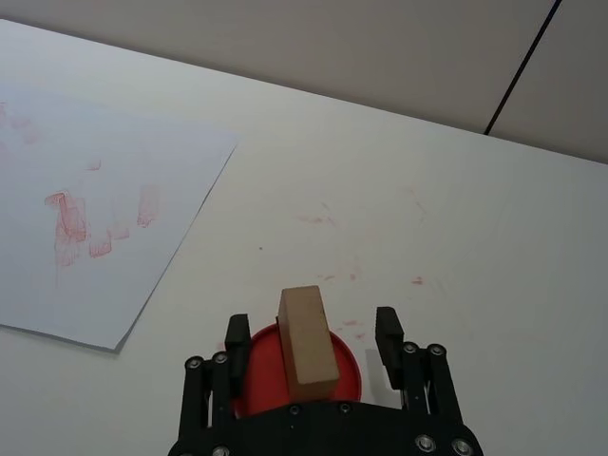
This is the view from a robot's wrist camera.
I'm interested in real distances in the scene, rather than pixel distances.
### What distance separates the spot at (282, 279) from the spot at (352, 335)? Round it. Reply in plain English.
About 6cm apart.

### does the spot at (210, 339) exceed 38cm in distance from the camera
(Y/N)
N

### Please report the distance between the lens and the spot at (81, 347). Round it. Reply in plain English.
I'd estimate 21cm.

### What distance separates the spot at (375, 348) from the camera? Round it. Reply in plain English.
The spot at (375, 348) sits about 23cm away.

